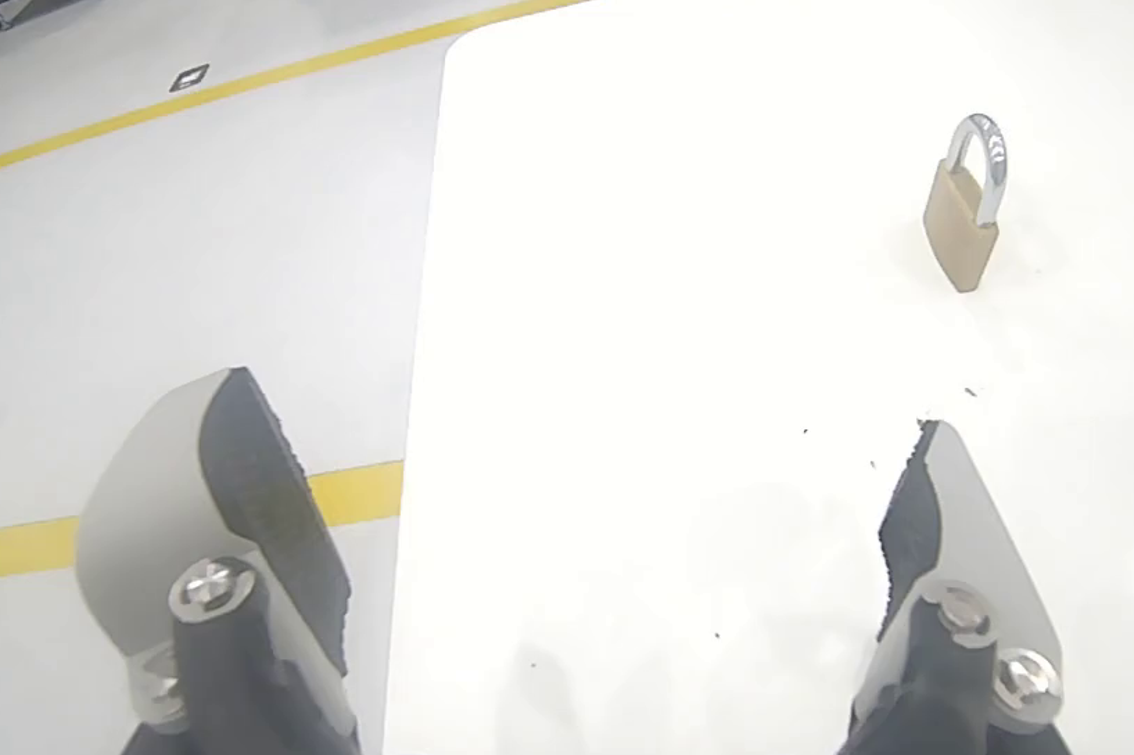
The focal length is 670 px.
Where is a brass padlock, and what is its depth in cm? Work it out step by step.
Location: (962, 212)
Edges: (946, 276), (989, 120)
Size in the image = √((989 − 946)² + (276 − 120)²) = 162 px
Actual size ≈ 6.4 cm
Depth = focal length × actual size ÷ size in the image = 670 × 6.4 ÷ 162 = 26.5 cm
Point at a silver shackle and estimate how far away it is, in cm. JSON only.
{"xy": [975, 126], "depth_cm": 24.2}
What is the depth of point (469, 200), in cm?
36.4
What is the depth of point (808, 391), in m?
0.263
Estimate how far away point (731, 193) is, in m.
0.330
